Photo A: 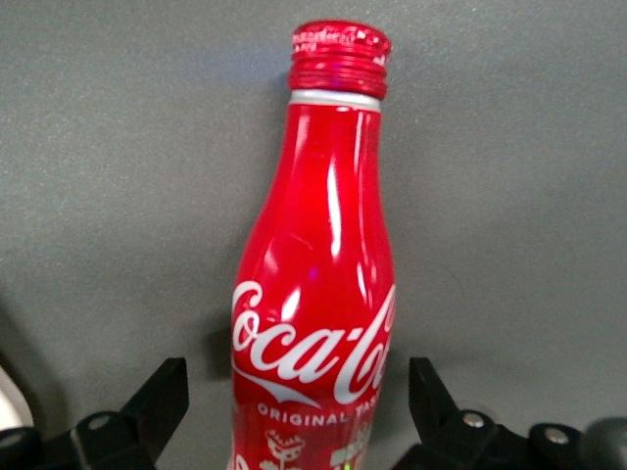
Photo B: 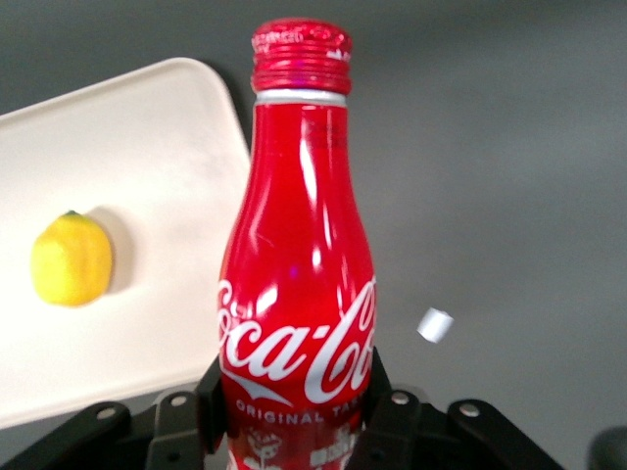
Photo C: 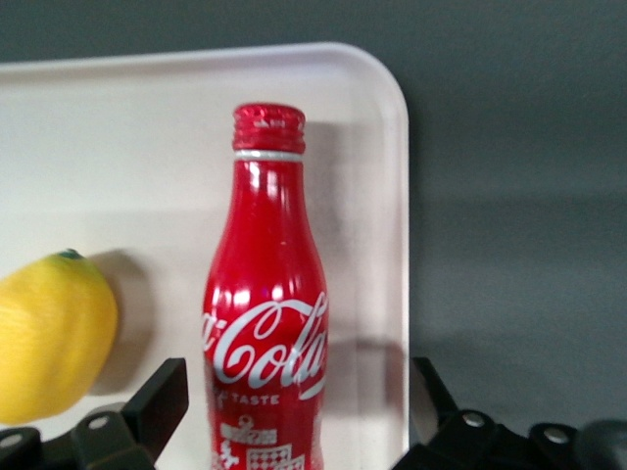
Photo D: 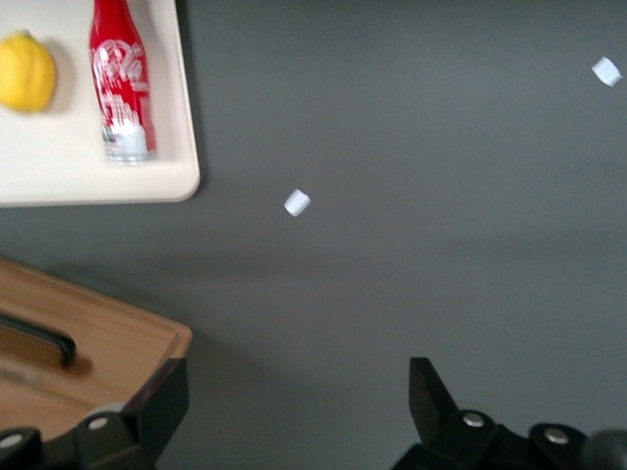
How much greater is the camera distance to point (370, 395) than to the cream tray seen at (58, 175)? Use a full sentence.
The depth gap between the cream tray seen at (58, 175) and the farther point (370, 395) is 121 millimeters.
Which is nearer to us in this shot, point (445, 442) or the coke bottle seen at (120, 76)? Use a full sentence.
Comparing point (445, 442) and the coke bottle seen at (120, 76), the smaller distance from the camera belongs to point (445, 442).
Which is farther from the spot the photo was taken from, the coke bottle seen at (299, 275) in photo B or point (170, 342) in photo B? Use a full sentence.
Ranking the coke bottle seen at (299, 275) in photo B and point (170, 342) in photo B by depth, the farther comes out as point (170, 342) in photo B.
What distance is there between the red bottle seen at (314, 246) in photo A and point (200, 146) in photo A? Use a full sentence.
A straight line from the red bottle seen at (314, 246) in photo A to point (200, 146) in photo A would be 62 millimeters long.
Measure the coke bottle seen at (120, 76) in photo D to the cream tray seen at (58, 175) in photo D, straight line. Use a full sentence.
Between the coke bottle seen at (120, 76) in photo D and the cream tray seen at (58, 175) in photo D, the distance is 166 millimeters.
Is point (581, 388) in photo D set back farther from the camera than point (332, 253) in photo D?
yep
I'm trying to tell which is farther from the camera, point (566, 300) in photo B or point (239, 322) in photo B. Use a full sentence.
When point (566, 300) in photo B and point (239, 322) in photo B are compared by camera distance, the farther is point (566, 300) in photo B.
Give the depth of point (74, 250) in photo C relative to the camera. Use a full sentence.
From the lens, point (74, 250) in photo C is about 174 millimeters away.
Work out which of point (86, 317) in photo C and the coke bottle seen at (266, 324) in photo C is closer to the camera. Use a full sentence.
Out of point (86, 317) in photo C and the coke bottle seen at (266, 324) in photo C, closest to the camera is the coke bottle seen at (266, 324) in photo C.
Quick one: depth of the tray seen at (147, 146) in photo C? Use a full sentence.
The estimated depth of the tray seen at (147, 146) in photo C from the camera is 184 millimeters.
